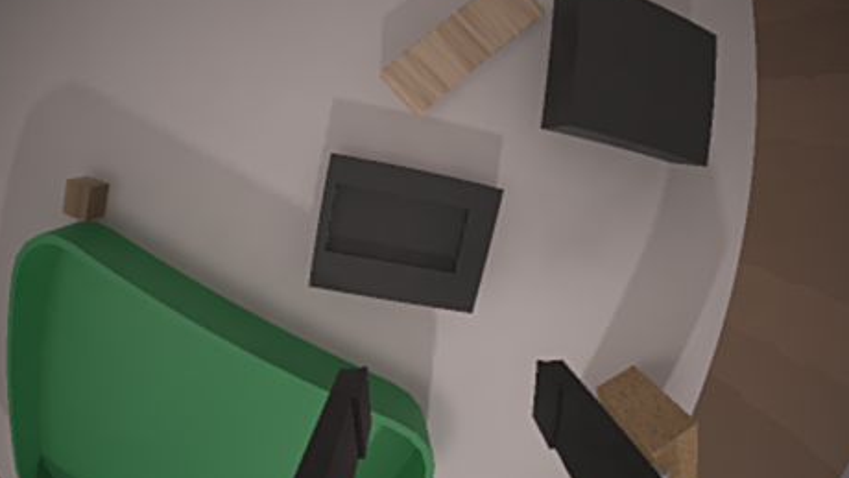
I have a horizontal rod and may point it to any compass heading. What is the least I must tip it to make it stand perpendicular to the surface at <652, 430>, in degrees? 0
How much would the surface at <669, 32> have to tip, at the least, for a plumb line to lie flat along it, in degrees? 90
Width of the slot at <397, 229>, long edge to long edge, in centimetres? 3.4
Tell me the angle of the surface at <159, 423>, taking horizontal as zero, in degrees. 0
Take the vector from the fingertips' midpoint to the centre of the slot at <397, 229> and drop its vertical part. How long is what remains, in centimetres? 3.7
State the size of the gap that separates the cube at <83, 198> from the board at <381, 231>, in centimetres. 13.4
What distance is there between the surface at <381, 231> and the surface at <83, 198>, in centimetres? 17.1
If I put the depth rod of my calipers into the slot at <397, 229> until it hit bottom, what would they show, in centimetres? 0.4
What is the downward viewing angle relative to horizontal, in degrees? 76
